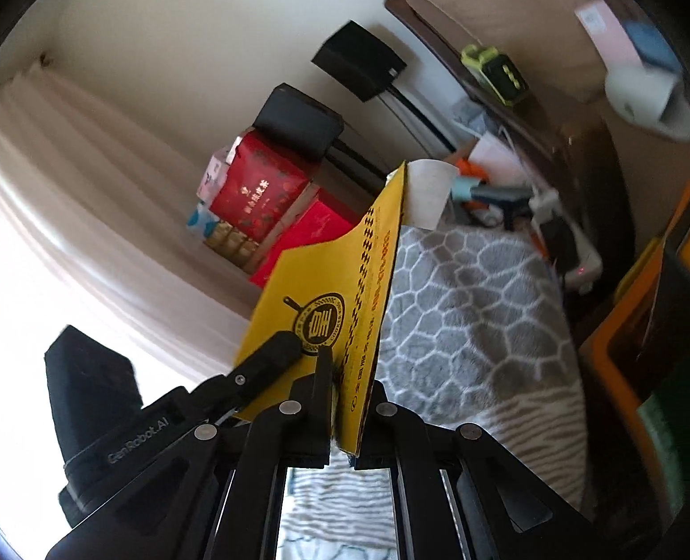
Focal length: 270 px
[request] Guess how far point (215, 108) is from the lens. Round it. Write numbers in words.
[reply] Eighty-two centimetres.
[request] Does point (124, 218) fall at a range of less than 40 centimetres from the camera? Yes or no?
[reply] No.
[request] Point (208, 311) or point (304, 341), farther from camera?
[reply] Point (208, 311).
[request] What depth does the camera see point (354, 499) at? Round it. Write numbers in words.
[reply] Sixteen centimetres.
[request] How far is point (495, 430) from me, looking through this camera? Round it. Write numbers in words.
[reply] Twelve centimetres.
